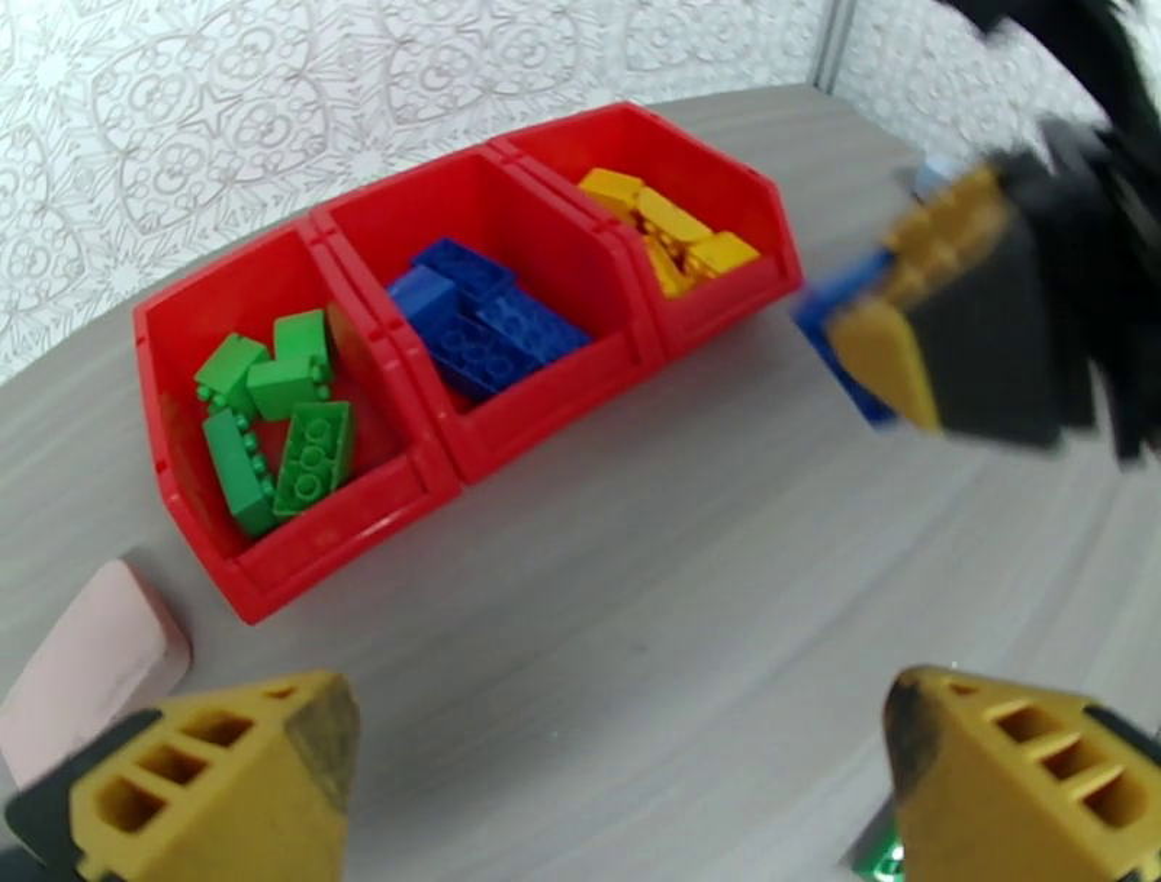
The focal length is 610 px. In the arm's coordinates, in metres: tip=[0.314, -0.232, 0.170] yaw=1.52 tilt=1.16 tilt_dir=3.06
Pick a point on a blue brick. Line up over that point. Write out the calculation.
Blue brick: at (530, 325)
Where the gripper would land: (582, 787)
Gap right in the picture ≈ -0.035 m
Gap up in the picture ≈ 0.232 m
Picture right, in the arm's axes = (cos(yaw), sin(yaw)) = (cos(1.52), sin(1.52)) = (0.051, 0.999)
Picture up, in the arm's axes = (-sin(yaw), cos(yaw)) = (-0.999, 0.051)
Move = gap right · picture right + gap up · picture up = -0.035 · (0.051, 0.999) + 0.232 · (-0.999, 0.051) = (-0.234, -0.023) m
New position = tip + move = (0.314, -0.232) + (-0.234, -0.023) = (0.080, -0.255) m
Distance to move = √((-0.234)² + (-0.023)²) = 0.235 m
Lined up before moving (within 0.02 m)? 0.235 ≥ 0.02, so no
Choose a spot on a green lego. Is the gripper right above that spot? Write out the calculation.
Green lego: at (240, 463)
Where the gripper would land: (582, 787)
Gap right in the picture ≈ -0.170 m
Gap up in the picture ≈ 0.123 m
Picture right, in the arm's axes = (cos(yaw), sin(yaw)) = (cos(1.52), sin(1.52)) = (0.051, 0.999)
Picture up, in the arm's axes = (-sin(yaw), cos(yaw)) = (-0.999, 0.051)
Move = gap right · picture right + gap up · picture up = -0.170 · (0.051, 0.999) + 0.123 · (-0.999, 0.051) = (-0.132, -0.164) m
New position = tip + move = (0.314, -0.232) + (-0.132, -0.164) = (0.182, -0.396) m
Distance to move = √((-0.132)² + (-0.164)²) = 0.211 m
Lined up (within 0.02 m)? 0.211 ≥ 0.02, so no
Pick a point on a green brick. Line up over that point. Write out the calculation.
Green brick: at (219, 377)
Where the gripper would land: (582, 787)
Gap right in the picture ≈ -0.206 m
Gap up in the picture ≈ 0.175 m
Picture right, in the arm's axes = (cos(yaw), sin(yaw)) = (cos(1.52), sin(1.52)) = (0.051, 0.999)
Picture up, in the arm's axes = (-sin(yaw), cos(yaw)) = (-0.999, 0.051)
Move = gap right · picture right + gap up · picture up = -0.206 · (0.051, 0.999) + 0.175 · (-0.999, 0.051) = (-0.185, -0.197) m
New position = tip + move = (0.314, -0.232) + (-0.185, -0.197) = (0.129, -0.429) m
Distance to move = √((-0.185)² + (-0.197)²) = 0.270 m
Lined up before moving (within 0.02 m)? 0.270 ≥ 0.02, so no
